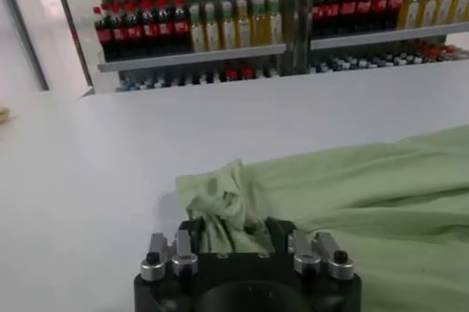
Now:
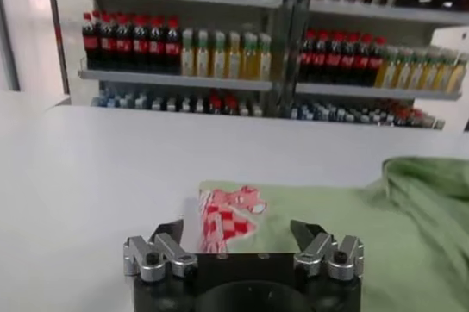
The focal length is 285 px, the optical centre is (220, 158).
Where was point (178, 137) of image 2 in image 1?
[193, 107]
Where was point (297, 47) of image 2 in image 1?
[307, 2]
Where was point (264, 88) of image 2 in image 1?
[278, 51]
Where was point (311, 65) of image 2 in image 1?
[325, 18]
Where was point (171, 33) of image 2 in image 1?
[178, 11]
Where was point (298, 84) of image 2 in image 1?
[313, 41]
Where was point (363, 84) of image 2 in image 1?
[384, 28]
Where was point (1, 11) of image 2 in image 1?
[20, 21]
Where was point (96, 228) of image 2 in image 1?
[128, 187]
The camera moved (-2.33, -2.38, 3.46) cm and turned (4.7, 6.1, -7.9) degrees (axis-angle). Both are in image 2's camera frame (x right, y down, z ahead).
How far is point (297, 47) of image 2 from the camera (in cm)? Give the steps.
Match in image 1: (307, 2)
Lens distortion: small
With the camera's turn undone = (307, 2) rotated by (-4.7, -6.1, 7.9) degrees = (290, 45)
Disparity in x = 290 - 297 = -7 px, too small to triangulate
Depth by eye ≈ 121.2 cm
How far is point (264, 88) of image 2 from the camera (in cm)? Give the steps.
Match in image 1: (278, 51)
Lens distortion: small
With the camera's turn undone = (278, 51) rotated by (-4.7, -6.1, 7.9) degrees = (258, 85)
Disparity in x = 258 - 264 = -6 px, too small to triangulate
Depth by eye ≈ 137.6 cm
